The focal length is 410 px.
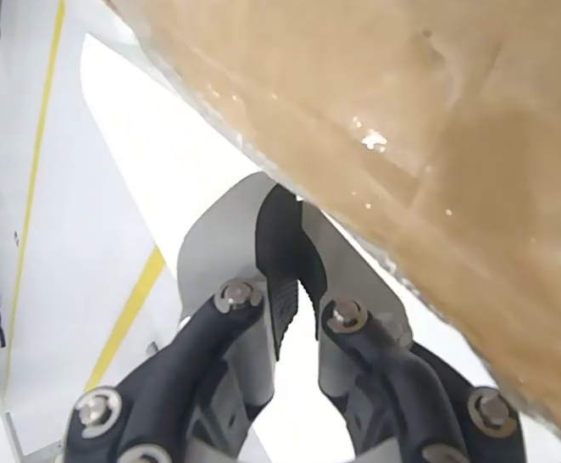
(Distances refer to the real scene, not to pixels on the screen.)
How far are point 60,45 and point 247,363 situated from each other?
2.49m

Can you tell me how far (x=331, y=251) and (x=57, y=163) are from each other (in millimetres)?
2661

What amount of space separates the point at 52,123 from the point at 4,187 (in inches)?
57.23

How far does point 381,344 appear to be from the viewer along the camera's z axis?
0.08m

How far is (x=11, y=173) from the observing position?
315.7 centimetres

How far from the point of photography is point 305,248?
0.12m

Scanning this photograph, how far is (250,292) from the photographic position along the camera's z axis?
92 millimetres

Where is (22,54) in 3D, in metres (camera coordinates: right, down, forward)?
(-1.661, -1.130, 2.532)

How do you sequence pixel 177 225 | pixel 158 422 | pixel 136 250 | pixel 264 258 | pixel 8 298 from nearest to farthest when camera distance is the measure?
1. pixel 158 422
2. pixel 264 258
3. pixel 177 225
4. pixel 136 250
5. pixel 8 298

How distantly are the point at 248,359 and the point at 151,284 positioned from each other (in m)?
1.81

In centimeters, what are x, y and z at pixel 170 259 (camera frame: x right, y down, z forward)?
(-10.7, 2.7, 40.2)

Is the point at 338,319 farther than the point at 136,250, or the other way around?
the point at 136,250

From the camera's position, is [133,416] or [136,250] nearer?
[133,416]

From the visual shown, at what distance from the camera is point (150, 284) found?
1.80 metres

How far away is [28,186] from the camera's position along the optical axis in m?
2.88

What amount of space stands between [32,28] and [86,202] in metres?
1.15

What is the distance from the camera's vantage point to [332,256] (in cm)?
11.0

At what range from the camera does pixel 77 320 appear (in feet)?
8.51

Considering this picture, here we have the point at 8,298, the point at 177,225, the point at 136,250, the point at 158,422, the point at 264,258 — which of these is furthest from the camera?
the point at 8,298

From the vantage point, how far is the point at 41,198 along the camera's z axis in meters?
2.72

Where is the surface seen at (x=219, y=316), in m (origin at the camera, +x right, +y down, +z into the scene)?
(-0.013, 0.018, 0.089)

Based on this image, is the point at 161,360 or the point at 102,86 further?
the point at 102,86

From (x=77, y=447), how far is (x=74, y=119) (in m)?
2.36
